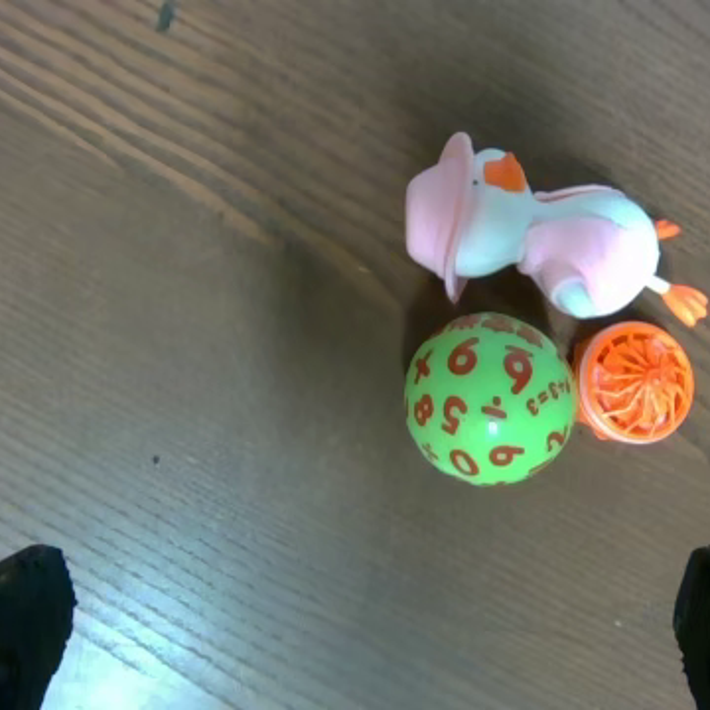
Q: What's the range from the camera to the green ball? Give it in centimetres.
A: 22.0 centimetres
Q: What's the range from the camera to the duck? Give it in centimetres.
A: 25.0 centimetres
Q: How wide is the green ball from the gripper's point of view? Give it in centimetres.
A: 6.2 centimetres
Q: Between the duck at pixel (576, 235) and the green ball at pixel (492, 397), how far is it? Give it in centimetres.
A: 7.9 centimetres
